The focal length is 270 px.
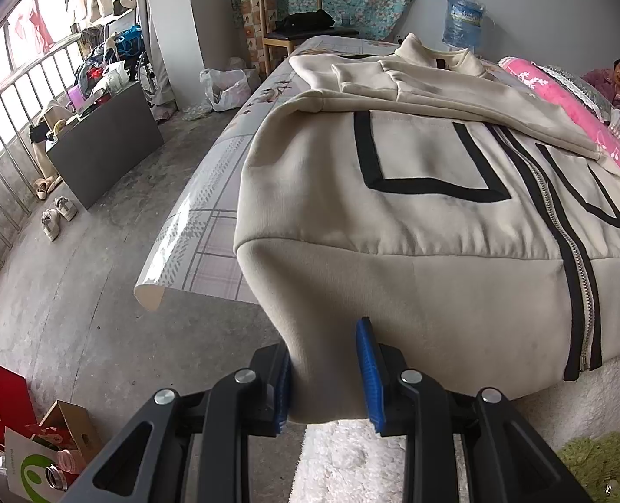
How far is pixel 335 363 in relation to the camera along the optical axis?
0.348 feet

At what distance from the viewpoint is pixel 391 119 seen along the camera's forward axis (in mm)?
233

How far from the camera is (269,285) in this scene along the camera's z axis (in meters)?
0.12

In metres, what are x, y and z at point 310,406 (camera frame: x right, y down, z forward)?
(-0.001, 0.063, 0.096)

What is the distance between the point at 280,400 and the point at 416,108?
11.37 inches

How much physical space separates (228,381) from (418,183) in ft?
0.55

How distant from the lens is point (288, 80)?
325 mm

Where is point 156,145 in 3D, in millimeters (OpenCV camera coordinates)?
(-828, -573, 1180)

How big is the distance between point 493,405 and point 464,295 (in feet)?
0.28

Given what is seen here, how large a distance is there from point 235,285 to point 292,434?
51.1 centimetres

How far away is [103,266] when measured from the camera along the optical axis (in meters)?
0.79

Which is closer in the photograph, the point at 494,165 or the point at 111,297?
the point at 494,165

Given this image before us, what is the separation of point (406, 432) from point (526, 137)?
35.5 cm

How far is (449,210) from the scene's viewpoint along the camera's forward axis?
15.5 centimetres

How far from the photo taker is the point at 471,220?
0.485 feet

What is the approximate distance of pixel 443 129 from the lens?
0.23 m

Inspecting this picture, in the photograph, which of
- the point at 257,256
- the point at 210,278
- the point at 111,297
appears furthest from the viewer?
the point at 111,297

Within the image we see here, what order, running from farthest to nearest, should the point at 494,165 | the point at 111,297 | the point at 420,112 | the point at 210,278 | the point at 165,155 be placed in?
1. the point at 165,155
2. the point at 111,297
3. the point at 420,112
4. the point at 494,165
5. the point at 210,278

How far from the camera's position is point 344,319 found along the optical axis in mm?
119

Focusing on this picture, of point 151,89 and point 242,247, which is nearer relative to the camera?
point 242,247

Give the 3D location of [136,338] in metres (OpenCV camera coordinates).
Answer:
(-0.513, 0.247, 0.630)

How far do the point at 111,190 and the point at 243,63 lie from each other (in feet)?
3.82

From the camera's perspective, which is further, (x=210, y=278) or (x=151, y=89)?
(x=151, y=89)
